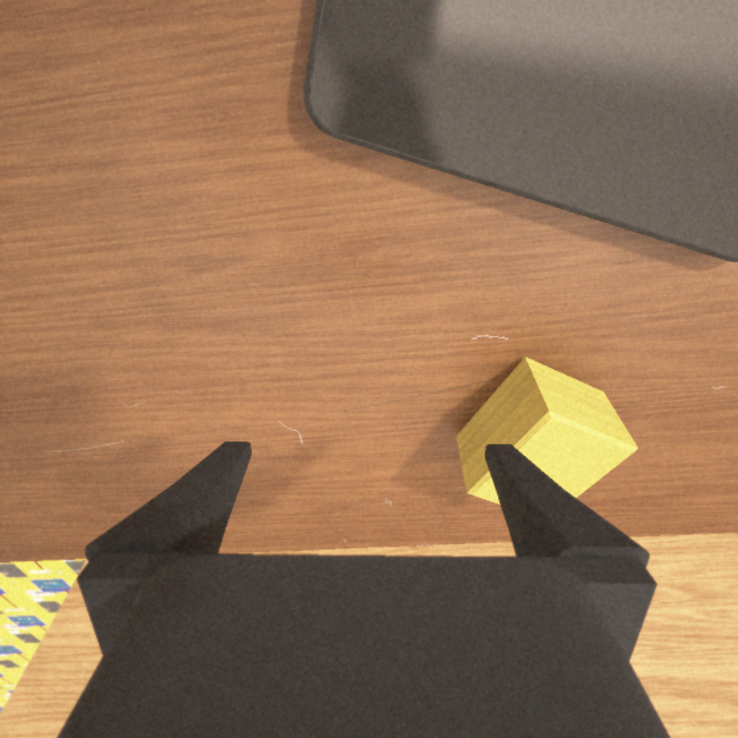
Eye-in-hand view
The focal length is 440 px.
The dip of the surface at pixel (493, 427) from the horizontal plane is 90 deg.
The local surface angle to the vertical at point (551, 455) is 90 deg.
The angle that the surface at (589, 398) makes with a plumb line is 0 deg.
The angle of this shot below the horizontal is 53 deg.
